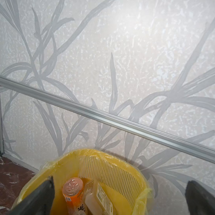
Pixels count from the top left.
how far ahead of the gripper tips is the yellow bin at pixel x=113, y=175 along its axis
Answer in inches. 8.8 inches
